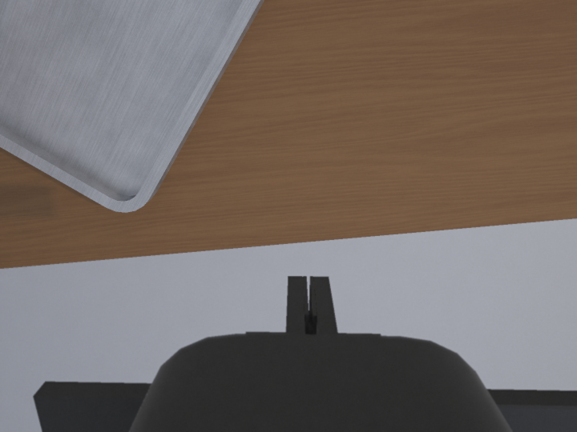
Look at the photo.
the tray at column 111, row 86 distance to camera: 25.2 cm.
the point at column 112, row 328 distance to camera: 121.8 cm.
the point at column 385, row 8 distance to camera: 23.5 cm.
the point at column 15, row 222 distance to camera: 29.1 cm.
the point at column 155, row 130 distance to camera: 26.1 cm.
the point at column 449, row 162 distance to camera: 26.6 cm.
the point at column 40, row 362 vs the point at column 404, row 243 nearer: The point at column 404, row 243.
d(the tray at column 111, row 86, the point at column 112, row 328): 113.6 cm.
